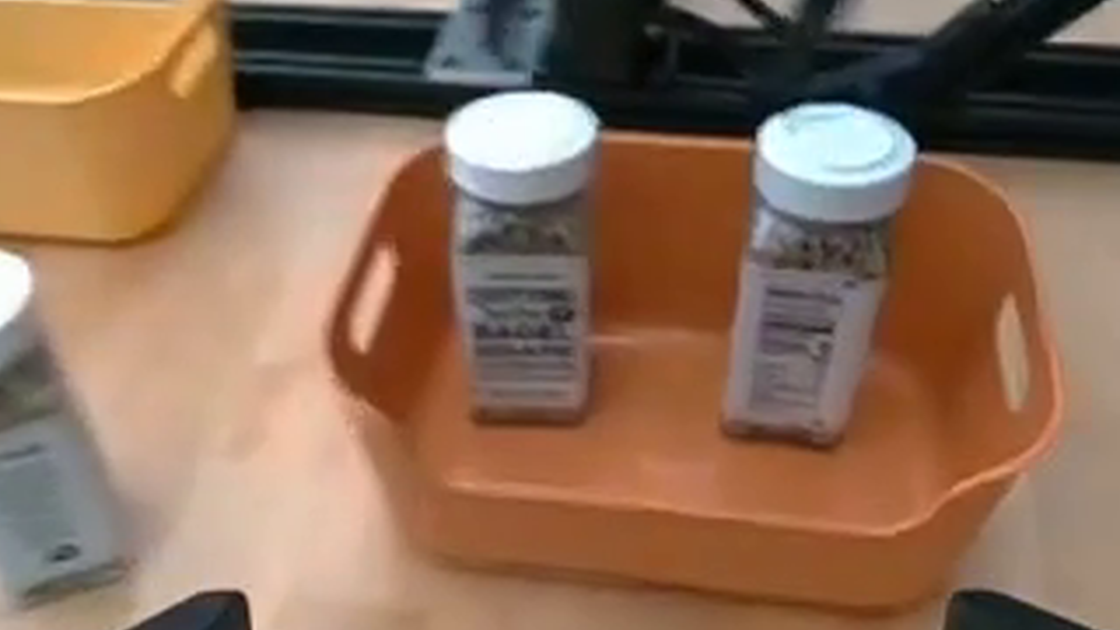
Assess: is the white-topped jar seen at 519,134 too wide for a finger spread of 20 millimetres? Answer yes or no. Yes
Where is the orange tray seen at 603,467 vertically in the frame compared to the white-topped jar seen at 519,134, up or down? Down
